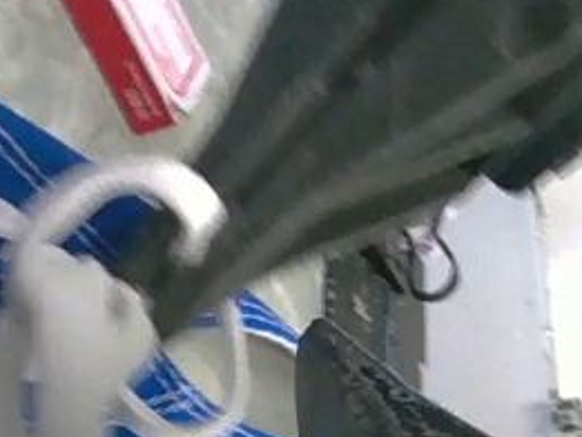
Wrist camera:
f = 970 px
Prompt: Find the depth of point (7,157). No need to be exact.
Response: 6 in

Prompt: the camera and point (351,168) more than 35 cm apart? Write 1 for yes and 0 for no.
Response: 0

